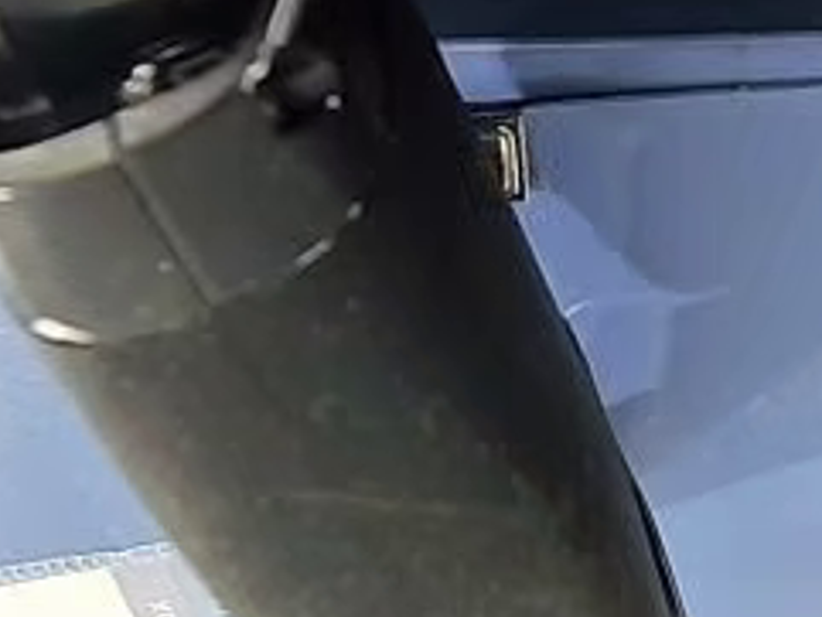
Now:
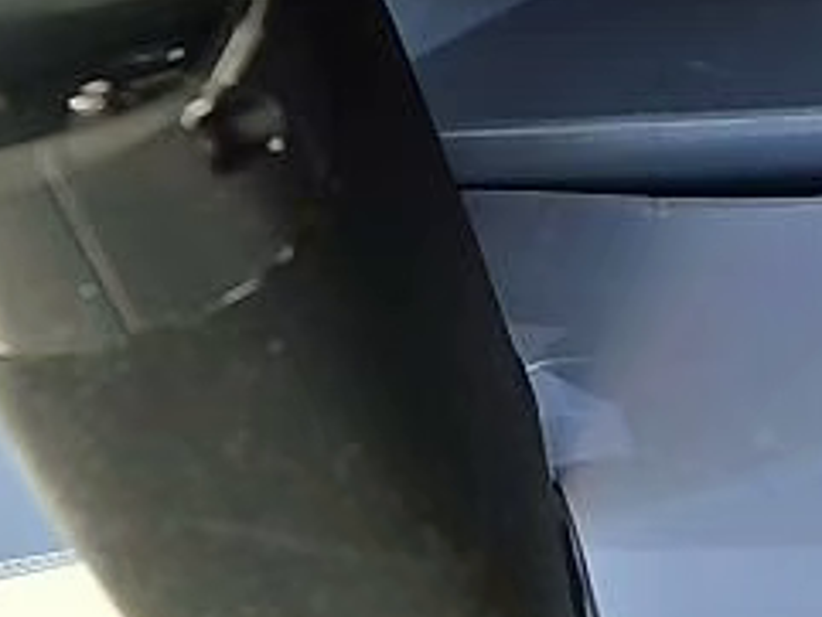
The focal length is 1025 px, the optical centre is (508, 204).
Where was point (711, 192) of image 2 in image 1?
moved
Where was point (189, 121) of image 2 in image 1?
moved
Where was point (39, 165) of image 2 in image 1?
moved
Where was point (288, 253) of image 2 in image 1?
on the gripper
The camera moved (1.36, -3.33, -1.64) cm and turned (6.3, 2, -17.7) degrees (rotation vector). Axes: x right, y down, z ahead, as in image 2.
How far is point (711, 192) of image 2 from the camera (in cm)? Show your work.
Same point in image 1: it moved, so can't triangulate
Estimated depth ≈ 9.1 cm
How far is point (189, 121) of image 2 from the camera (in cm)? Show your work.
Same point in image 1: it moved, so can't triangulate
Estimated depth ≈ 5.5 cm
